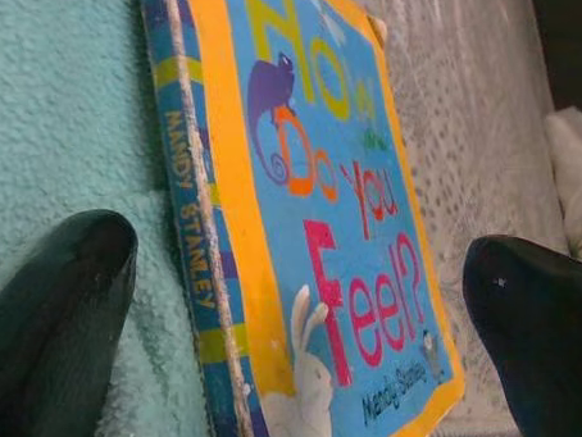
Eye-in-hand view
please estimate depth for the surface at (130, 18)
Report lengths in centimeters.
Around 12.2 cm.
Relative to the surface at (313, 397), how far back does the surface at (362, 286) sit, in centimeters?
Around 5.1 cm.
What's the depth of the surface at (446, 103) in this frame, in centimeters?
Around 41.6 cm.
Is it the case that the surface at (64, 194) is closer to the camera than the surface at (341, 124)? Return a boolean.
True
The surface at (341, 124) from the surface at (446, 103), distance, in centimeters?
Around 24.0 cm.
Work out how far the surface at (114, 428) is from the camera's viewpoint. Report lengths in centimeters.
Around 8.5 cm.
